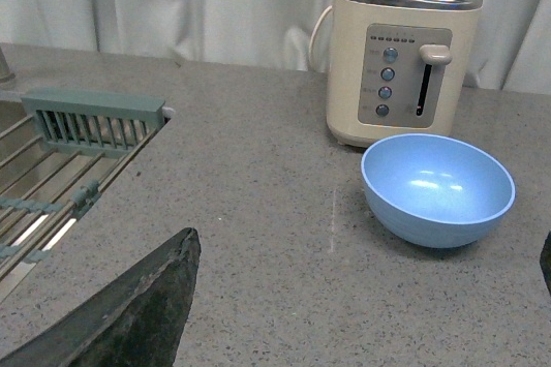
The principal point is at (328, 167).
Express the cream two-slot toaster's location in a fingertip-centered frame whose axes match the camera (x forward, y right, z down). Units: cm. (32.2, 6.7, -12.0)
